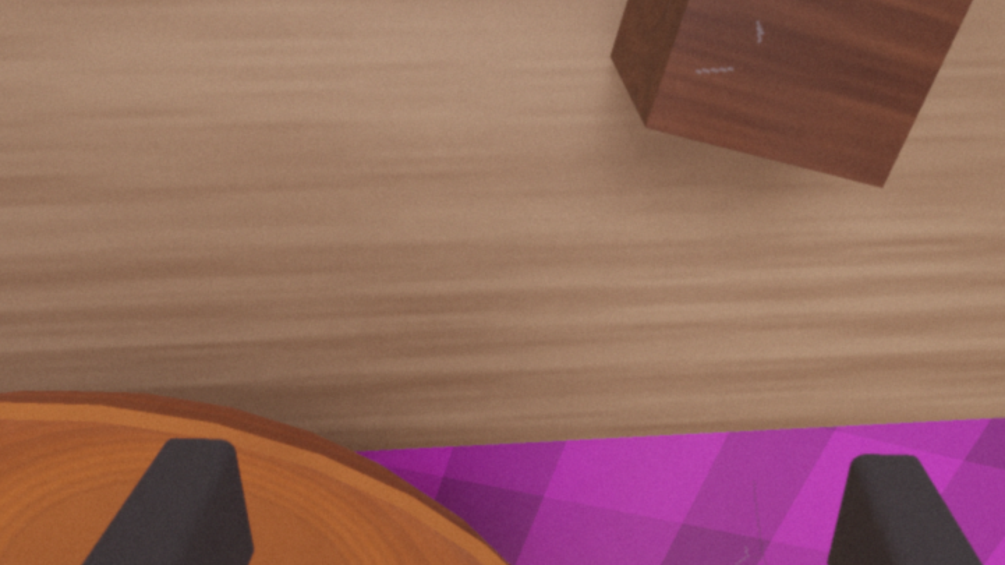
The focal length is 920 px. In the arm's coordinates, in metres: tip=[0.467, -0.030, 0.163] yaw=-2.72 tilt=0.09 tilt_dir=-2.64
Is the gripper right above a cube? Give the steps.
Cube: pixel (792, 53)
Spot straight below the gripper: (516, 235)
Offset right in the picture ≈ 0.037 m
Offset up in the picture ≈ 0.046 m
Picture right, in the arm's axes = (cos(yaw), sin(yaw)) = (cos(-2.72), sin(-2.72)) = (-0.912, -0.409)
Picture up, in the arm's axes = (-sin(yaw), cos(yaw)) = (0.409, -0.912)
Move = offset right × picture right + offset up × picture up = 0.037 × (-0.912, -0.409) + 0.046 × (0.409, -0.912) = (-0.015, -0.057) m
New position = tip + move = (0.467, -0.030) + (-0.015, -0.057) = (0.452, -0.087) m
Length of the move = √((-0.015)² + (-0.057)²) = 0.059 m
Lined up (within 0.02 m)? 0.059 ≥ 0.02, so no
